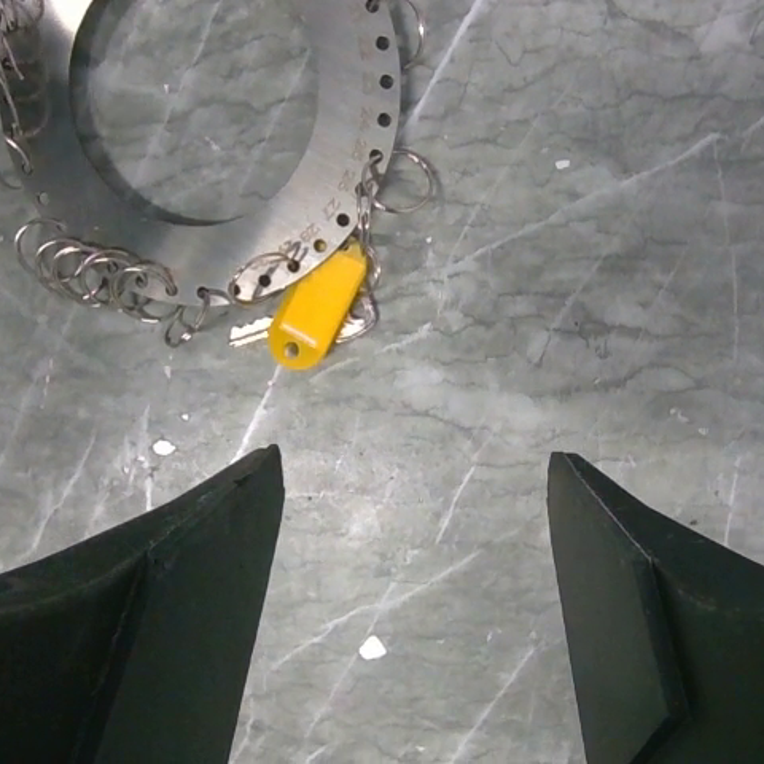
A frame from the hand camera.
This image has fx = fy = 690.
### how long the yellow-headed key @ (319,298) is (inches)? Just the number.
1.8

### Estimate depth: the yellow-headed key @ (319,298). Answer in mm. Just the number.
229

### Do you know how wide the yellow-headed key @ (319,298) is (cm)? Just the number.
2.2

